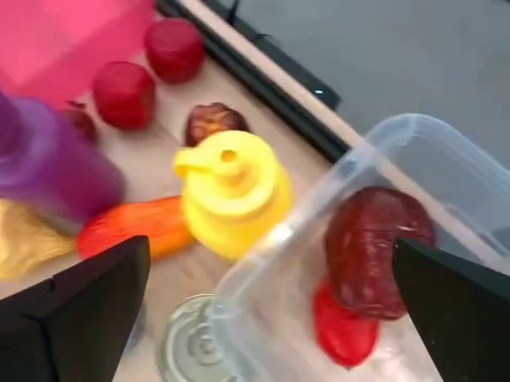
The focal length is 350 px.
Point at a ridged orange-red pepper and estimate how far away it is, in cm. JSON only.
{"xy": [152, 218], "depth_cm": 30.4}
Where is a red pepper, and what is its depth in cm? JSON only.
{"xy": [346, 332], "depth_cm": 26.8}
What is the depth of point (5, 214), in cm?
29.7
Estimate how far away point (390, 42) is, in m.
1.38
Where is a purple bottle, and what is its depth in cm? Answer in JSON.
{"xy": [30, 159], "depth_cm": 22.8}
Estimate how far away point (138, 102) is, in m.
0.33
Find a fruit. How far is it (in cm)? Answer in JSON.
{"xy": [124, 91], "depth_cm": 32.4}
